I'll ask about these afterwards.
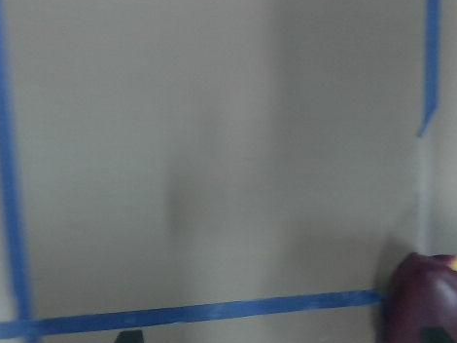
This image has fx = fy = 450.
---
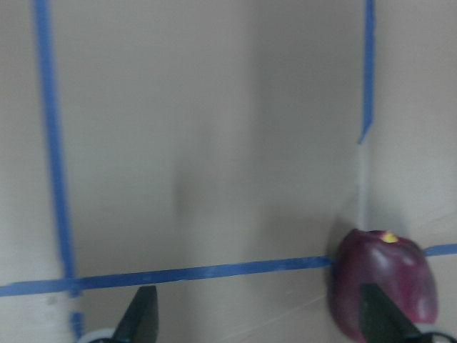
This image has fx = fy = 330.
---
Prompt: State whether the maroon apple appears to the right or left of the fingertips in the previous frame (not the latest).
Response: Right

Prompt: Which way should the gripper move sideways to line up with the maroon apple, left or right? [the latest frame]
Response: Right

